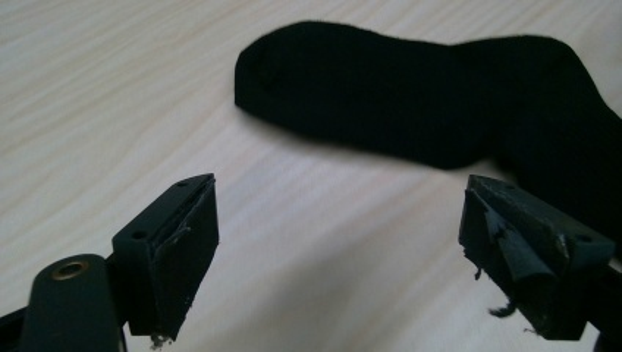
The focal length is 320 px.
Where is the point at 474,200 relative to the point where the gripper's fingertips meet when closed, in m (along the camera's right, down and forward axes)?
(0.036, -0.001, -0.024)

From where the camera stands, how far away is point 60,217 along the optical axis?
15.9 centimetres

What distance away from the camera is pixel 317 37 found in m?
0.195

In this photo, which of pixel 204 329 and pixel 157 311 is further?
pixel 204 329

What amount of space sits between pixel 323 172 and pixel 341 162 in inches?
0.42

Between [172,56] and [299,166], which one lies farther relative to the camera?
[172,56]

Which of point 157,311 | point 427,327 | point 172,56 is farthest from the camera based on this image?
point 172,56

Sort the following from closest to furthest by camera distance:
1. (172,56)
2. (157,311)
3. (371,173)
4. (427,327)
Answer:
(157,311), (427,327), (371,173), (172,56)

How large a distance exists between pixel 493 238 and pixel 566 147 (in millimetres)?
121

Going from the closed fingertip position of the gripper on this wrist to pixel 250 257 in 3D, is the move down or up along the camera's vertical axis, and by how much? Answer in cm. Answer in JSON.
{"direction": "down", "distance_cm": 3.0}

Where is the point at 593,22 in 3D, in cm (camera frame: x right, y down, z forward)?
(17.2, -9.4, 19.3)

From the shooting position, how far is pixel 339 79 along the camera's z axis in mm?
184

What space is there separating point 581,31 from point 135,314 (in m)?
0.263

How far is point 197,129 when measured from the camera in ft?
0.579

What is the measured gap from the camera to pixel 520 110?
0.565 feet

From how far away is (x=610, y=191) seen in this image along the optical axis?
0.500ft

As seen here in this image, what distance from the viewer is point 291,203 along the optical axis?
0.159 metres

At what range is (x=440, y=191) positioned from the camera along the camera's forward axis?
0.516ft

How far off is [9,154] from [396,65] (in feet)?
0.734

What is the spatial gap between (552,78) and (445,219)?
4.27 inches

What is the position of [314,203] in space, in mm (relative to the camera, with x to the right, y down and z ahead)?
(2, 13, 158)

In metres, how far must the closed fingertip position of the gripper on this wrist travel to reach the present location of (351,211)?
0.044

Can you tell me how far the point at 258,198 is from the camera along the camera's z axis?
160mm

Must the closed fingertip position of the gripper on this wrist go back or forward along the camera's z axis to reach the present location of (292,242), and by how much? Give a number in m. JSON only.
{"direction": "forward", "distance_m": 0.037}

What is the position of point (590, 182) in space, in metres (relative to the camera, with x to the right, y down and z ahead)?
(0.137, 0.003, 0.155)

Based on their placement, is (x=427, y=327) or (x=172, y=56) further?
(x=172, y=56)

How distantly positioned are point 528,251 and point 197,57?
7.65 inches
